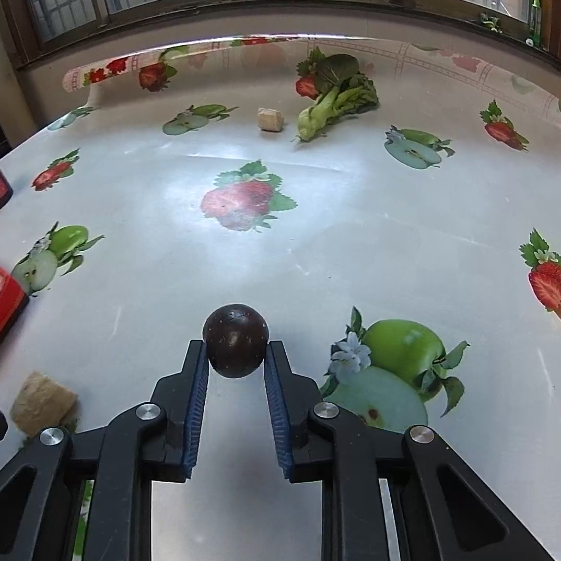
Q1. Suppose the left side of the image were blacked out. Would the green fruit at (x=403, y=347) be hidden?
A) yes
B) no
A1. B

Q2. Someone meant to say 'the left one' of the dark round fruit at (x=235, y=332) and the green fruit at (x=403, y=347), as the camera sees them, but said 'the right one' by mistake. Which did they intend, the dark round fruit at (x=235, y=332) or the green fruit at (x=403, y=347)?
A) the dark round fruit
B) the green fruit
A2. A

